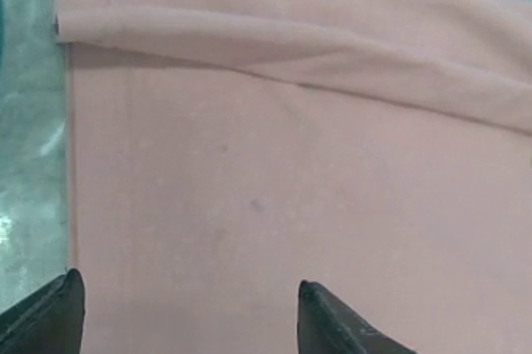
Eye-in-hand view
Query: Find the distance between the cloth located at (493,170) and the camera.
(A) 14.4 centimetres (B) 54.4 centimetres (C) 34.9 centimetres (D) 22.5 centimetres
Result: C
Query: Could you tell me how far to the left or right the cloth is from the fingers?
(A) right by 16.1 centimetres (B) left by 16.1 centimetres
Result: A
